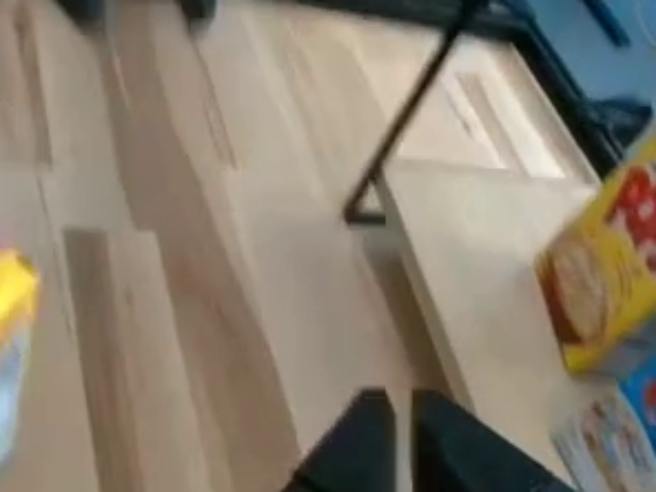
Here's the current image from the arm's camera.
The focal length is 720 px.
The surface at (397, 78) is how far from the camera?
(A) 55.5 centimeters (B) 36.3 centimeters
A
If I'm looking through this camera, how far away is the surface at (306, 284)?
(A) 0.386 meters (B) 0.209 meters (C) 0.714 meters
A
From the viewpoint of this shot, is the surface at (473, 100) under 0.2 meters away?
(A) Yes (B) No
B
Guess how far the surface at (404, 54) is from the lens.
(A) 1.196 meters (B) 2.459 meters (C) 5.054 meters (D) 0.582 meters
D
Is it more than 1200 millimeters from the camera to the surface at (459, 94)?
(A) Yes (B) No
B
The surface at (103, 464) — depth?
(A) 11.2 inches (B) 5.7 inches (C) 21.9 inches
A
